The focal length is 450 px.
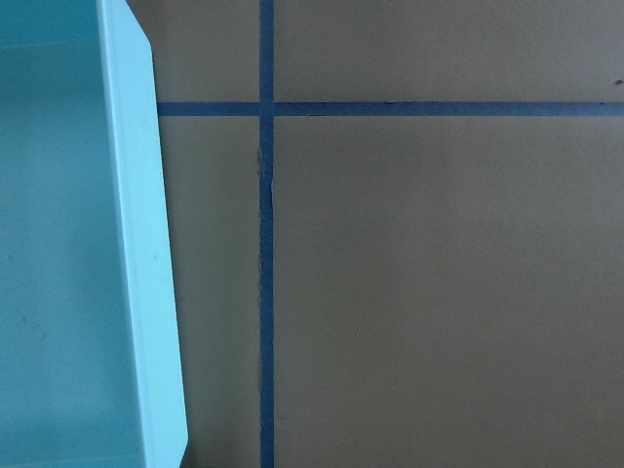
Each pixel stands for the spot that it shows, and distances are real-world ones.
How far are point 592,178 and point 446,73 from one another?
0.134 metres

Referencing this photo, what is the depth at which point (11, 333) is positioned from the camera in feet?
1.073

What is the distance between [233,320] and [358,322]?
9.2cm

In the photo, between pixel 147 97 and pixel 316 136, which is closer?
pixel 147 97

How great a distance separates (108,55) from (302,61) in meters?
0.146

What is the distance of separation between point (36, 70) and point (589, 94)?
15.96 inches

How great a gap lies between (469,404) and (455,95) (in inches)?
9.05

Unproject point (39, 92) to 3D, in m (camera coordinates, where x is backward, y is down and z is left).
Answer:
(-0.325, -0.101, 0.198)

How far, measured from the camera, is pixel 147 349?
24.7 cm

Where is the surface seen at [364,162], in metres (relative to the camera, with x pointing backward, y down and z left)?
(-0.332, -0.052, -0.038)

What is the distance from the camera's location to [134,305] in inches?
9.07

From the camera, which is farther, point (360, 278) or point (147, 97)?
point (360, 278)

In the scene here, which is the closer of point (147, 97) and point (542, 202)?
point (147, 97)

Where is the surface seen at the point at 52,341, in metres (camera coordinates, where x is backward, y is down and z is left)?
(-0.328, 0.080, 0.190)

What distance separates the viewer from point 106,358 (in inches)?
12.93

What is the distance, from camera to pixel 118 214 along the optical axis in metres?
0.225

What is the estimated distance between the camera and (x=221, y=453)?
334 mm

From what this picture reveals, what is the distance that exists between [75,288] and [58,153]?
0.322 ft

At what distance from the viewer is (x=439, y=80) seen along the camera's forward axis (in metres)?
0.332

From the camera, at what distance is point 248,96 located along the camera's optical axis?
0.330 metres

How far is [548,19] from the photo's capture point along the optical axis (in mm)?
333
